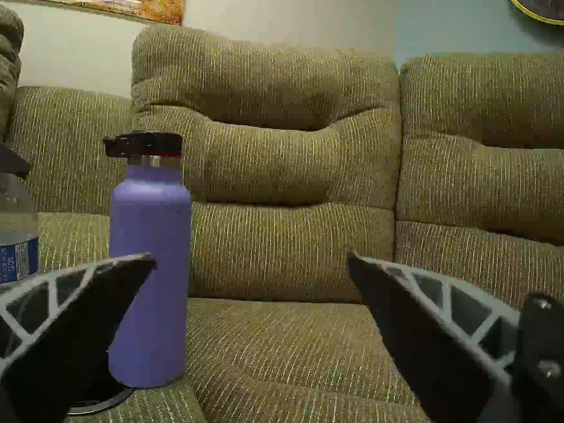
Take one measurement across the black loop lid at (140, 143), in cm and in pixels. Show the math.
True size ~ 7.0 cm
Opposite edges: (104, 144), (182, 143)
Size in the image = sqrt((182 - 104)**2 + (144 - 143)**2) = 78 px
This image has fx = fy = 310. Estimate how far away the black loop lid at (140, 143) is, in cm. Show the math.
Depth = focal length * true size / size in the image = 310 * 7.0 / 78 = 27.8 cm
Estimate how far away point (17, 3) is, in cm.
91.0
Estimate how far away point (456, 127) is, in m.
0.698
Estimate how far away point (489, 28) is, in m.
1.150
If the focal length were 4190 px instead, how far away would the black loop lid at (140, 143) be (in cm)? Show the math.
Depth = focal length * true size / size in the image = 4190 * 7.0 / 78 = 376.0 cm
